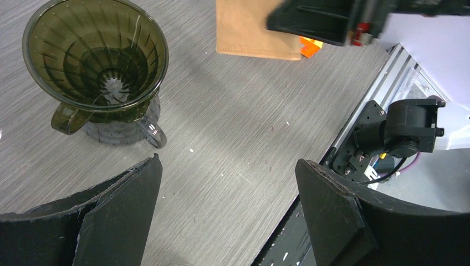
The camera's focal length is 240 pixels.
[request] How far should the end effector advance along its axis to be level with the orange sponge box located at (310, 45)?
[reply] 34.6 cm
[request] Where does the orange sponge box located at (310, 45) sit laterally compared with the fingertips?
[reply] right: 15.1 cm
